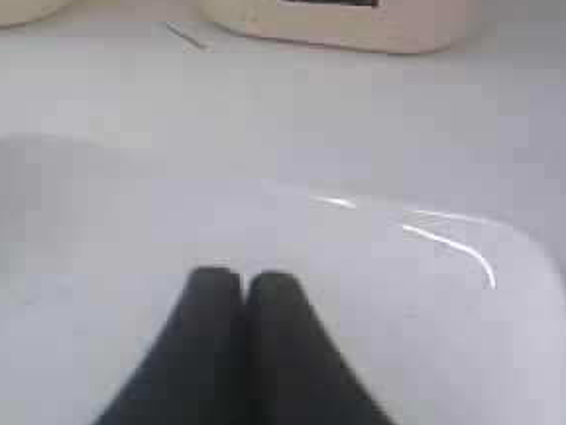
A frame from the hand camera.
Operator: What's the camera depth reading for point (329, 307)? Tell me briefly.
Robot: Point (329, 307) is at a depth of 0.380 meters.
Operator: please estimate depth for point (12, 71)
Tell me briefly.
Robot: Point (12, 71) appears at a camera distance of 0.505 meters.
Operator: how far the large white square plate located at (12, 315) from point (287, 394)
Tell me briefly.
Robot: Between the large white square plate located at (12, 315) and point (287, 394), the distance is 0.305 meters.
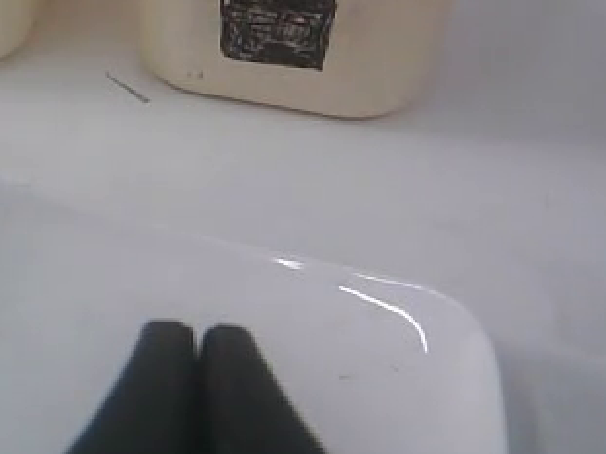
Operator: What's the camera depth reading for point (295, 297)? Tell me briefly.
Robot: Point (295, 297) is at a depth of 0.410 meters.
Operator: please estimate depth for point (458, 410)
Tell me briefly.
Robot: Point (458, 410) appears at a camera distance of 0.376 meters.
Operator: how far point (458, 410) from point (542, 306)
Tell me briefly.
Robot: Between point (458, 410) and point (542, 306), the distance is 0.080 meters.
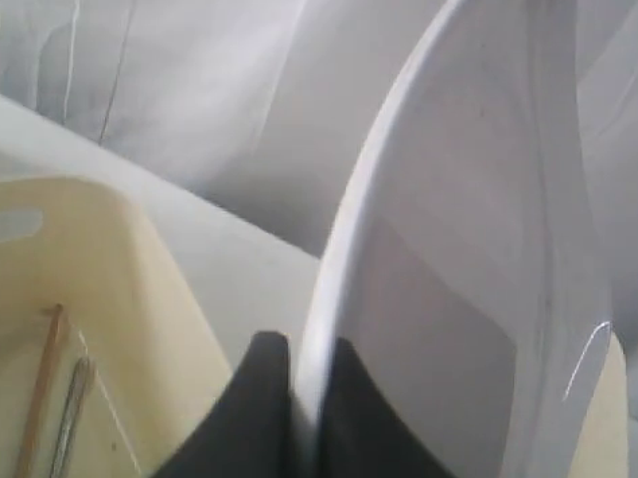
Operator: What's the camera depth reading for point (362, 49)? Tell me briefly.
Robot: Point (362, 49) is at a depth of 0.590 meters.
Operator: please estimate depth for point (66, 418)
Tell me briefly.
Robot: Point (66, 418) appears at a camera distance of 0.485 meters.
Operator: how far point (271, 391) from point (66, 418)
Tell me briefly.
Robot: Between point (271, 391) and point (66, 418), the distance is 0.438 meters.
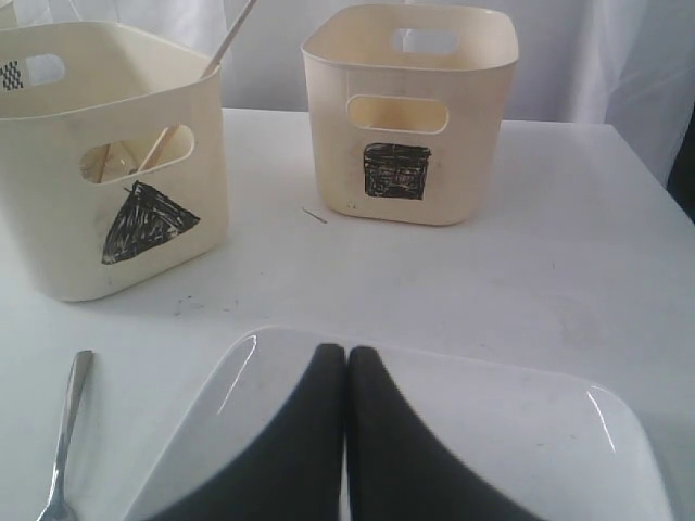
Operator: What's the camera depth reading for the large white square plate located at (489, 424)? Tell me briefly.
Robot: The large white square plate located at (489, 424) is at a depth of 0.316 meters.
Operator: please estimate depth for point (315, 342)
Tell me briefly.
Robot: Point (315, 342) appears at a camera distance of 0.371 meters.
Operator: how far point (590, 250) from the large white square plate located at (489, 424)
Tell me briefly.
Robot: Between point (590, 250) and the large white square plate located at (489, 424), the distance is 0.219 meters.
